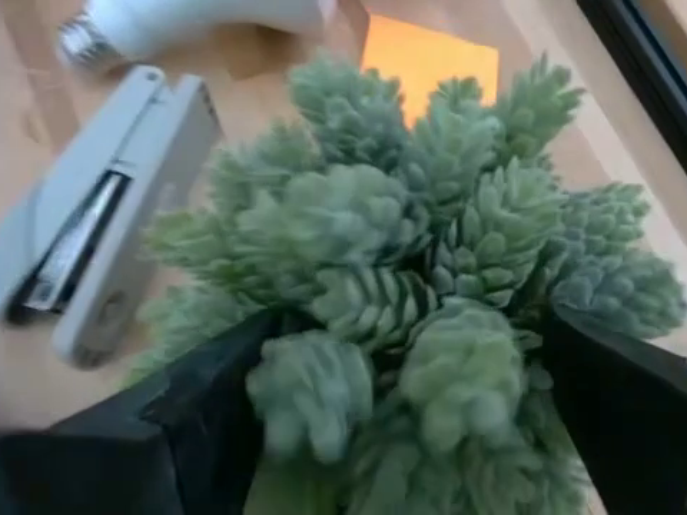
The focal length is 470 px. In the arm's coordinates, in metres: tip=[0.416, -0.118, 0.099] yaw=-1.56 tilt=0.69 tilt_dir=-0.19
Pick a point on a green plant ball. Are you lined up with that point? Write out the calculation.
Green plant ball: at (412, 286)
Where the gripper would land if it went straight down: (416, 336)
Error right in the picture ≈ -0.004 m
Error up in the picture ≈ 0.009 m
Picture right, in the arm's axes = (cos(yaw), sin(yaw)) = (cos(-1.56), sin(-1.56)) = (0.011, -1.000)
Picture up, in the arm's axes = (-sin(yaw), cos(yaw)) = (1.000, 0.011)
Move = error right * picture right + error up * picture up = -0.004 * (0.011, -1.000) + 0.009 * (1.000, 0.011) = (0.009, 0.004) m
Target = tip + move = (0.416, -0.118) + (0.009, 0.004) = (0.425, -0.114) m
Distance to move = sqrt(0.009^2 + 0.004^2) = 0.010 m
Lined up (within 0.02 m)? 0.010 < 0.02, so yes
